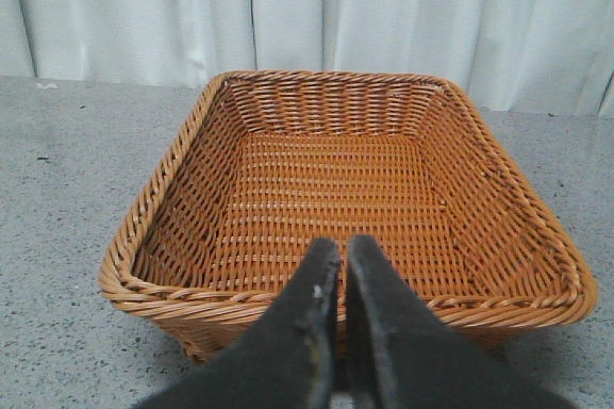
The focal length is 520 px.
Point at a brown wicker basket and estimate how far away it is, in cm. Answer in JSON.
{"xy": [282, 160], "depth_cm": 47.2}
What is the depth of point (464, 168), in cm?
40.9
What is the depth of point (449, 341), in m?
0.070
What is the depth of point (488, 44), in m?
0.645
